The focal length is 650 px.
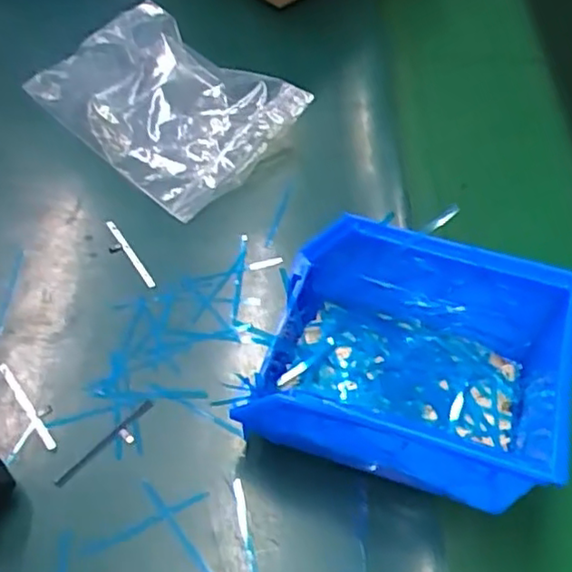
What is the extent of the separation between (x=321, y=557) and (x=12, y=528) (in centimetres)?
14.6

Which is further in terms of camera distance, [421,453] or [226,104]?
[226,104]

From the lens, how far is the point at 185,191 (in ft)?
1.42

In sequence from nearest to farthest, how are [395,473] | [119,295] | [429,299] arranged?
[395,473] → [429,299] → [119,295]

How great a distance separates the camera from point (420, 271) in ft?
1.08

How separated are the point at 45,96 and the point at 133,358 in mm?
245

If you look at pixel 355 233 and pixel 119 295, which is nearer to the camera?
pixel 355 233

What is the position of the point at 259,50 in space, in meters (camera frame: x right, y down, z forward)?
(-0.028, -0.247, 0.690)

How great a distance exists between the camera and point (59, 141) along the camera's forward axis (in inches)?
18.43

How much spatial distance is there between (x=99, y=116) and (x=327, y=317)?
237 mm

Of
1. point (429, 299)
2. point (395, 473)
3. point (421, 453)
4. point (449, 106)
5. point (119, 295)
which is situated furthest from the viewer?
point (449, 106)

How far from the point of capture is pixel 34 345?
0.36m

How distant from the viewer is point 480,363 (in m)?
0.34

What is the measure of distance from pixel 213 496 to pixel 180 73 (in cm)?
30.0

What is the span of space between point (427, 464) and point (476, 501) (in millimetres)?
39

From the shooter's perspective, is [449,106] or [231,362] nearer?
[231,362]

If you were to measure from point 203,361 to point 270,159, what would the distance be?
0.17 m

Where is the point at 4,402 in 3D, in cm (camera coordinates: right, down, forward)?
(-14.7, 6.1, 34.3)

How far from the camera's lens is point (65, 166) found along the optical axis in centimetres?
45.7

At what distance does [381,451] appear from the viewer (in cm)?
29.3

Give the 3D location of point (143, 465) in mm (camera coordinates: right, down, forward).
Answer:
(-70, 89, 323)

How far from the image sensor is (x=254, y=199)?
446 mm

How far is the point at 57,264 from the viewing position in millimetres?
402
